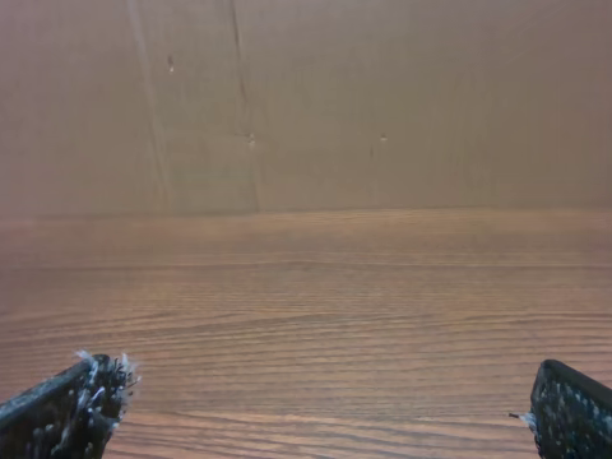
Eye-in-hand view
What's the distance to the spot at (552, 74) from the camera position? Roughly 21 inches from the viewpoint.
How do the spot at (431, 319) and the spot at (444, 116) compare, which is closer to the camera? The nearer one is the spot at (431, 319).
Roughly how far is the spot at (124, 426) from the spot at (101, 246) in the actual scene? About 13 inches apart.
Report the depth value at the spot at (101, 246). 24 inches or so.
